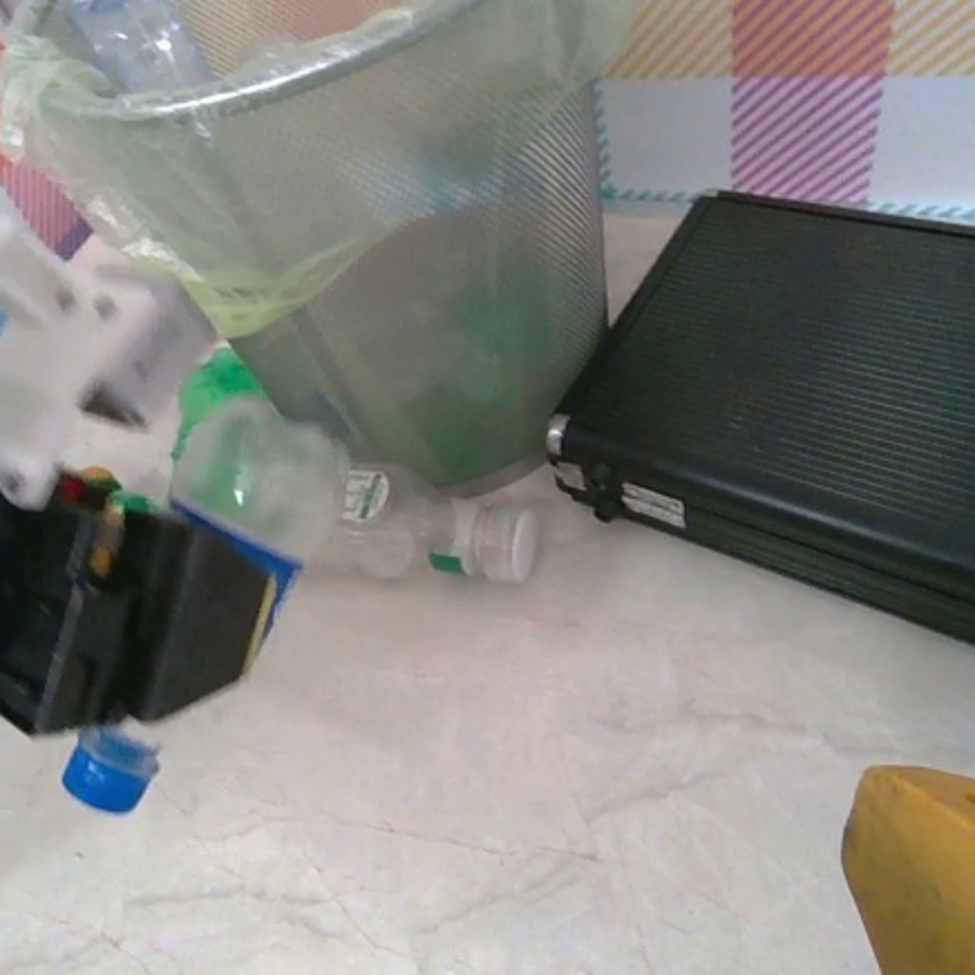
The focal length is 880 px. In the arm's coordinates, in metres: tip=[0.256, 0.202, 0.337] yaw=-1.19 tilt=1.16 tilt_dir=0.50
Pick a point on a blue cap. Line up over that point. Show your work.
Blue cap: pixel (108, 772)
Going straight down, the gripper lands: below the image
Error right in the image: about -0.159 m
Error up in the image: about 0.088 m
Image right, in the arm's axes = (cos(yaw), sin(yaw)) = (cos(-1.19), sin(-1.19)) = (0.372, -0.928)
Image up, in the arm's axes = (-sin(yaw), cos(yaw)) = (0.928, 0.372)
Move = error right * image right + error up * image up = -0.159 * (0.372, -0.928) + 0.088 * (0.928, 0.372) = (0.023, 0.180) m
New position = tip + move = (0.256, 0.202) + (0.023, 0.180) = (0.279, 0.382) m
Length of the move = sqrt(0.023^2 + 0.180^2) = 0.181 m
Lined up already (within 0.02 m)? 0.181 >= 0.02, so no
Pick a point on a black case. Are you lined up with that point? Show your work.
Black case: pixel (864, 403)
Going straight down, the gripper lands: below the image
Error right in the image: about 0.155 m
Error up in the image: about 0.256 m
Image right, in the arm's axes = (cos(yaw), sin(yaw)) = (cos(-1.19), sin(-1.19)) = (0.372, -0.928)
Image up, in the arm's axes = (-sin(yaw), cos(yaw)) = (0.928, 0.372)
Move = error right * image right + error up * image up = 0.155 * (0.372, -0.928) + 0.256 * (0.928, 0.372) = (0.295, -0.049) m
New position = tip + move = (0.256, 0.202) + (0.295, -0.049) = (0.551, 0.153) m
Length of the move = sqrt(0.295^2 + (-0.049)^2) = 0.299 m
Lined up (within 0.02 m)? 0.299 >= 0.02, so no
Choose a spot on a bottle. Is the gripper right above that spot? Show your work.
Bottle: pixel (401, 526)
Going straight down, the gripper lands: below the image
Error right in the image: about -0.075 m
Error up in the image: about 0.246 m
Image right, in the arm's axes = (cos(yaw), sin(yaw)) = (cos(-1.19), sin(-1.19)) = (0.372, -0.928)
Image up, in the arm's axes = (-sin(yaw), cos(yaw)) = (0.928, 0.372)
Move = error right * image right + error up * image up = -0.075 * (0.372, -0.928) + 0.246 * (0.928, 0.372) = (0.200, 0.161) m
New position = tip + move = (0.256, 0.202) + (0.200, 0.161) = (0.456, 0.363) m
Length of the move = sqrt(0.200^2 + 0.161^2) = 0.257 m
Lined up (within 0.02 m)? 0.257 >= 0.02, so no
